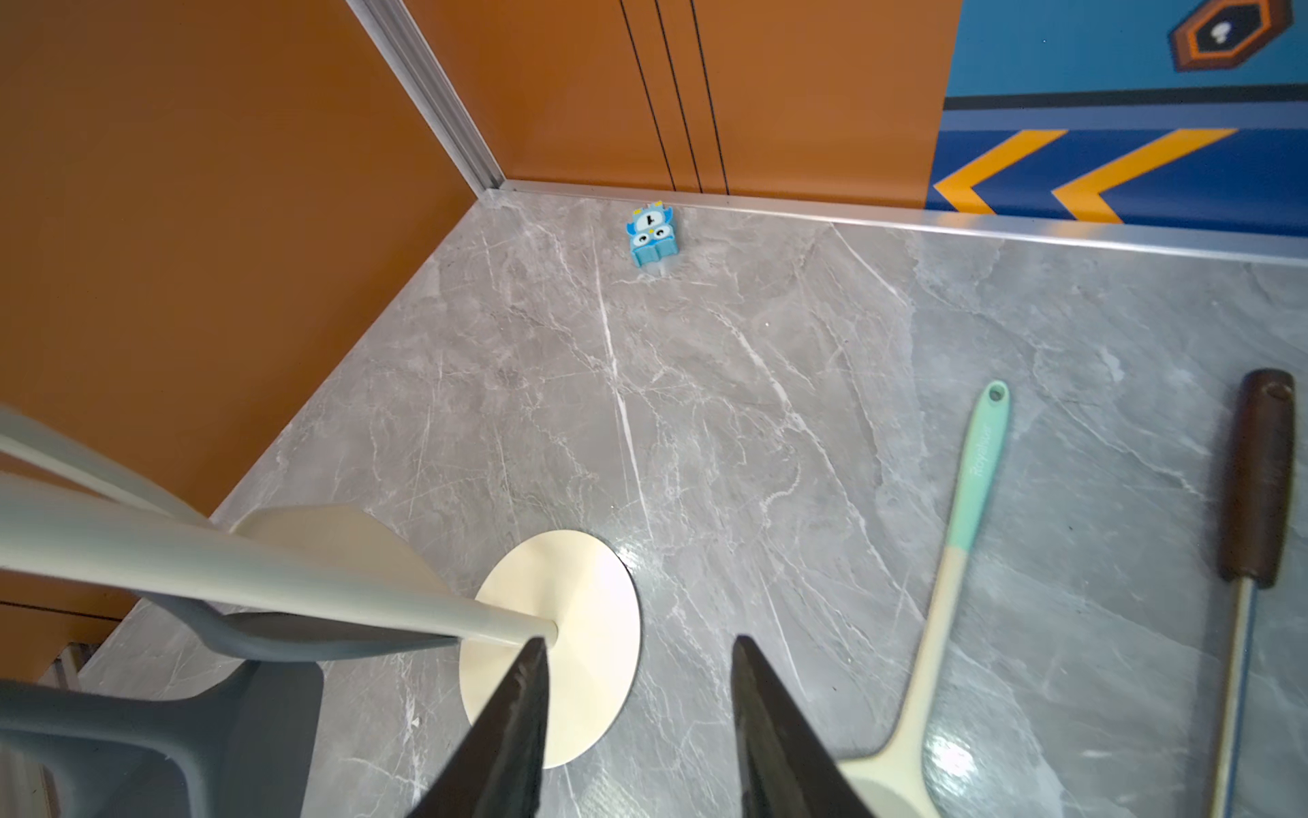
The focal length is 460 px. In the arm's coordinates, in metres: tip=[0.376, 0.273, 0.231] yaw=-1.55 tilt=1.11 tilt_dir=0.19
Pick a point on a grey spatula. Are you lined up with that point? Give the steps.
Grey spatula: at (143, 728)
Spot straight below the gripper: (765, 719)
Error right in the image ≈ -0.182 m
Error up in the image ≈ -0.010 m
Image right, in the arm's axes = (cos(yaw), sin(yaw)) = (cos(-1.55), sin(-1.55)) = (0.021, -1.000)
Image up, in the arm's axes = (-sin(yaw), cos(yaw)) = (1.000, 0.021)
Move = error right × image right + error up × image up = -0.182 × (0.021, -1.000) + (-0.010) × (1.000, 0.021) = (-0.014, 0.182) m
Goal = tip + move = (0.376, 0.273) + (-0.014, 0.182) = (0.362, 0.455) m
Length of the move = √((-0.014)² + 0.182²) = 0.183 m
Lined up (within 0.02 m)? 0.183 ≥ 0.02, so no
